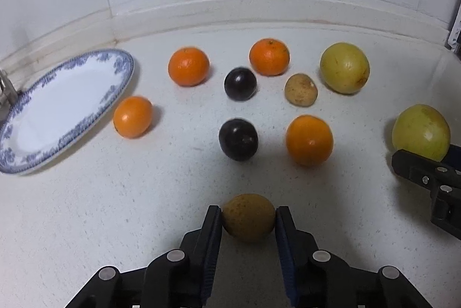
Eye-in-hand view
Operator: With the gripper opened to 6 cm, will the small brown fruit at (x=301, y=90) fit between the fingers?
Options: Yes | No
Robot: Yes
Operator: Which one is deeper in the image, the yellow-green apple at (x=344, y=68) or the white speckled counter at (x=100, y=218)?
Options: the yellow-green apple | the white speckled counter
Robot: the yellow-green apple
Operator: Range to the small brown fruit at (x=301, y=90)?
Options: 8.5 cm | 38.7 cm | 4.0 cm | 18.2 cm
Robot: 18.2 cm
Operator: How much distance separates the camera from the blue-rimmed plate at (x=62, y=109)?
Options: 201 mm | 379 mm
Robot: 201 mm
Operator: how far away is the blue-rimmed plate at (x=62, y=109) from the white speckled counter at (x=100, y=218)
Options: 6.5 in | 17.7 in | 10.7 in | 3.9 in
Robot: 6.5 in
